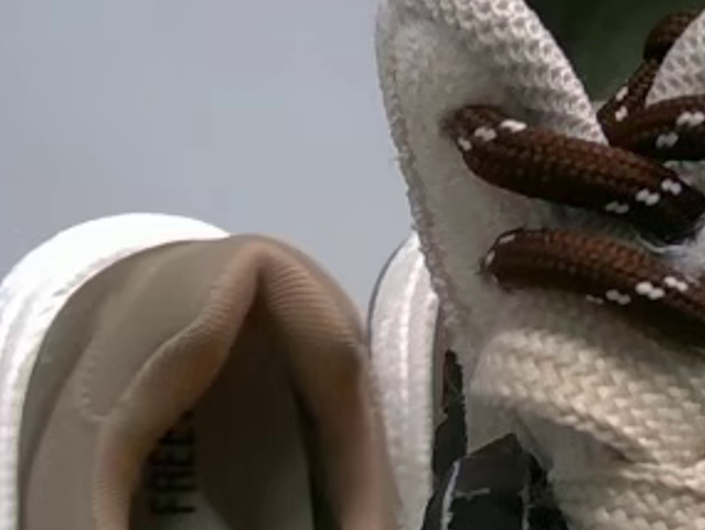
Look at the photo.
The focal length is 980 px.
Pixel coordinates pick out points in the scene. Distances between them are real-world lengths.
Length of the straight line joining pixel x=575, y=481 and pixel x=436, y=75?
Somewhere around 3.2 cm.

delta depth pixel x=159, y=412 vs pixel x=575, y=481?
13.7 cm, approximately.

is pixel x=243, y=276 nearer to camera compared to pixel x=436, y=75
No

